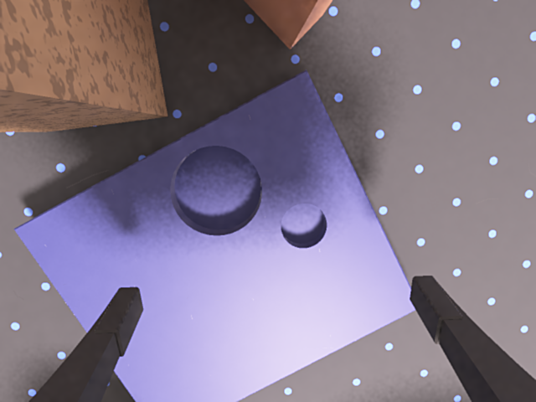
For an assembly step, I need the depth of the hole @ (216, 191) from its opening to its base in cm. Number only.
0.8

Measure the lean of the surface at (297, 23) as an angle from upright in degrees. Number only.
0

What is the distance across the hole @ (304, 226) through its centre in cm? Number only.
1.6

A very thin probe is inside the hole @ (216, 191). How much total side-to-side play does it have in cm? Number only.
3.1

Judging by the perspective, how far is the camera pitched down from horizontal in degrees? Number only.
79

